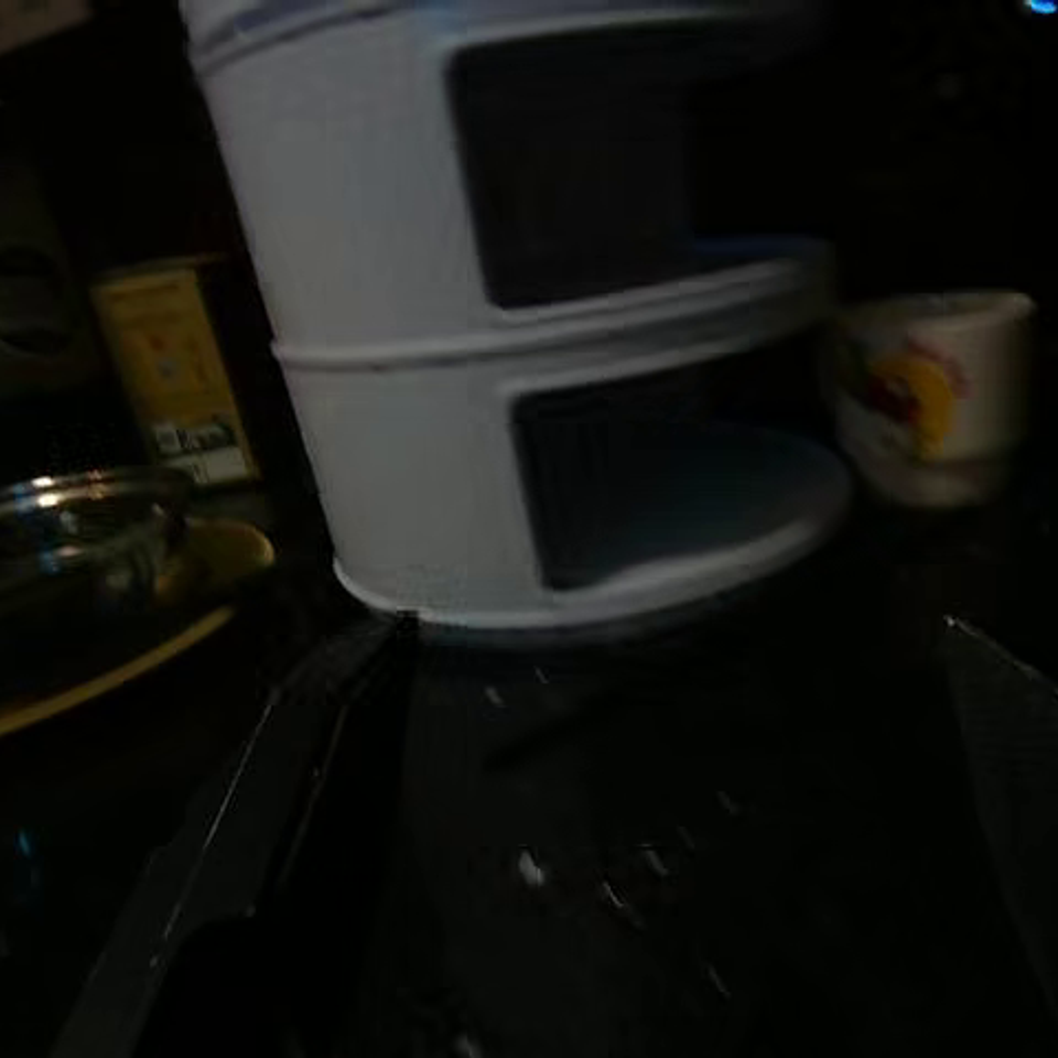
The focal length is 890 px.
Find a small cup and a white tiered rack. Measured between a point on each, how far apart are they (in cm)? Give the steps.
Small cup: pixel (929, 397), depth ~ 37.0 cm
White tiered rack: pixel (545, 331), depth ~ 28.6 cm
Difference in the image plane ~ 15.4 cm
Depth difference = 37.0 - 28.6 = 8.4 cm
Total distance = sqrt(difference in the image plane**2 + depth difference**2) = sqrt(15.4**2 + 8.4**2) = 17.5 cm
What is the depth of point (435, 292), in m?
0.28
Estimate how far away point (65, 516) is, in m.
0.44
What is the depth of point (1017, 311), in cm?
36.5
